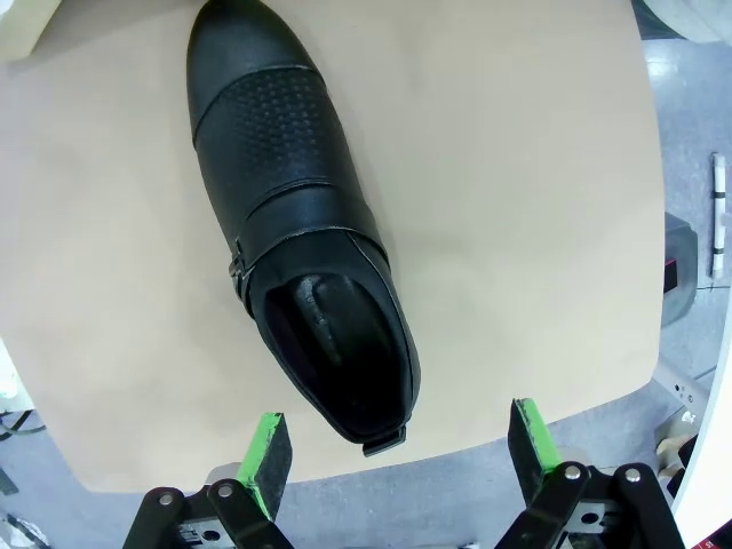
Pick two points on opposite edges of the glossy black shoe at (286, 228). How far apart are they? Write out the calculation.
Real size ≈ 7.0 cm
Edge pixels: (230, 249), (365, 201)
Size in pixels = √((365 - 230)² + (249 - 201)²) = 143 px
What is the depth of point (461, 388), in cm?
31.0
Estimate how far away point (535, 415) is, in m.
0.12
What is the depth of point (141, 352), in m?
0.29
